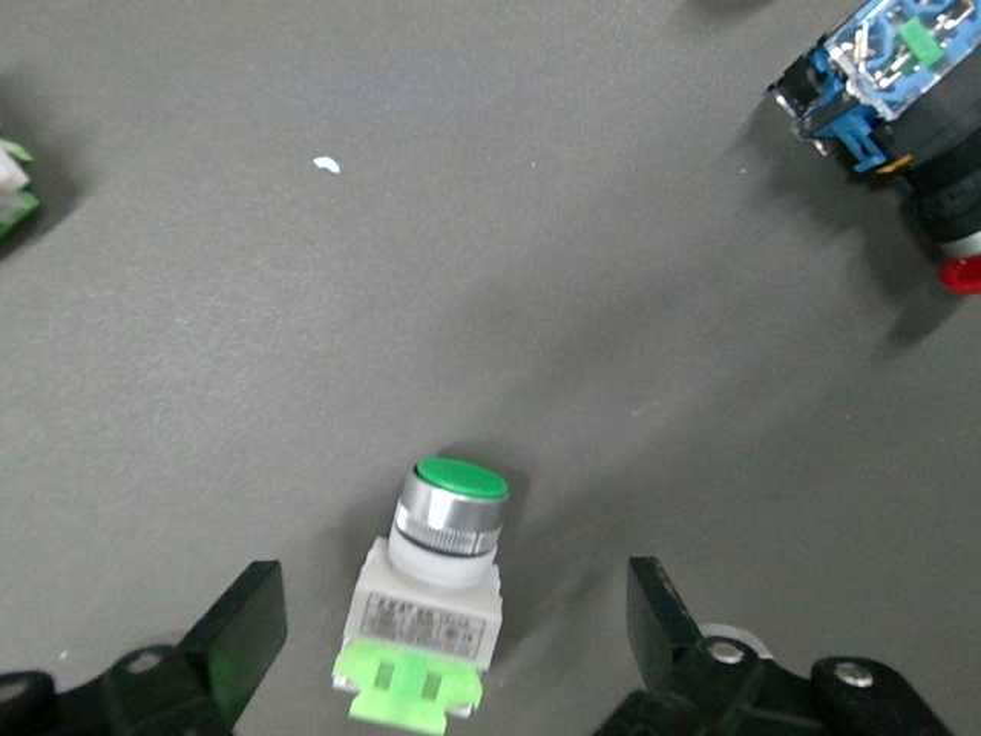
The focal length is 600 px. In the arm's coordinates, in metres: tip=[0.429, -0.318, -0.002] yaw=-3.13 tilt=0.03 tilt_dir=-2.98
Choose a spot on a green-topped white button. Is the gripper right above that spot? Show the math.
Green-topped white button: pixel (431, 597)
Where the gripper would land: (457, 599)
Gap right in the picture ≈ -0.006 m
Gap up in the picture ≈ 0.009 m
Picture right, in the arm's axes = (cos(yaw), sin(yaw)) = (cos(-3.13), sin(-3.13)) = (-1.000, -0.012)
Picture up, in the arm's axes = (-sin(yaw), cos(yaw)) = (0.012, -1.000)
Move = gap right × picture right + gap up × picture up = -0.006 × (-1.000, -0.012) + 0.009 × (0.012, -1.000) = (0.006, -0.009) m
Target = tip + move = (0.429, -0.318) + (0.006, -0.009) = (0.435, -0.327) m
Length of the move = √(0.006² + (-0.009)²) = 0.011 m
Lined up (within 0.02 m)? 0.011 < 0.02, so yes
